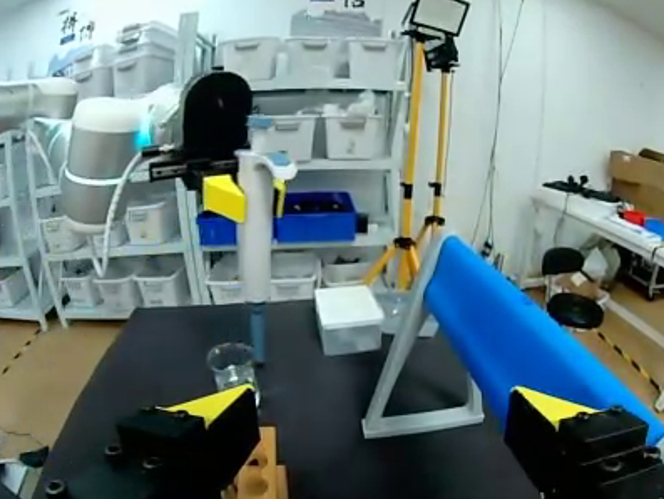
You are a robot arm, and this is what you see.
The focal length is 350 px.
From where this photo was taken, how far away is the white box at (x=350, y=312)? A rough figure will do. ~59 centimeters
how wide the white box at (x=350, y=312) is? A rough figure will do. ~10 centimeters
